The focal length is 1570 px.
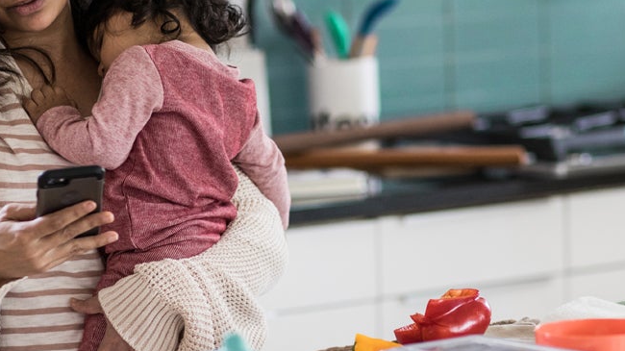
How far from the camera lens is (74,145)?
198 centimetres

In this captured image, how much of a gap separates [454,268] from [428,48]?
30.7 inches

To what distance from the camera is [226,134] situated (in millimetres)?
2119

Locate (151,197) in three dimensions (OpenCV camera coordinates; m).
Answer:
(-0.21, 0.03, 2.06)

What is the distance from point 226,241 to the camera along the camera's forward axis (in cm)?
205

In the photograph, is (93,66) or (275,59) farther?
(275,59)

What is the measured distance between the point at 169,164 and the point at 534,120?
199cm

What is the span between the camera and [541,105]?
411 centimetres

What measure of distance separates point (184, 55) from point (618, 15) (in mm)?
2335

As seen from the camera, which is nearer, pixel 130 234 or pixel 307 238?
pixel 130 234

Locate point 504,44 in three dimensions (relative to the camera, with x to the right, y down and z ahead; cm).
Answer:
(50, -34, 403)

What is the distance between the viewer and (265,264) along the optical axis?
2069mm

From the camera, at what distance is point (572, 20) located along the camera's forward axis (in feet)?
13.5

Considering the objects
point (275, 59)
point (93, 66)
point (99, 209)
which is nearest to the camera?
point (99, 209)

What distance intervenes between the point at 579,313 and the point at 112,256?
60cm

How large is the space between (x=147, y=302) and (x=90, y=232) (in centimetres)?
11

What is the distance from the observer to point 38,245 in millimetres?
1769

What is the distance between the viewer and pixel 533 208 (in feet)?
11.2

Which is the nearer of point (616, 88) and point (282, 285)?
point (282, 285)

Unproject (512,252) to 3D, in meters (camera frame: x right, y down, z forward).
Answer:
(0.44, 0.17, 3.40)

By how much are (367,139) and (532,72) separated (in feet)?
2.41

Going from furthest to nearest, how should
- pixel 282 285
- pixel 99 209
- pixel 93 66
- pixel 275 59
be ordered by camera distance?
pixel 275 59
pixel 282 285
pixel 93 66
pixel 99 209

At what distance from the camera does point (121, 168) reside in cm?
206
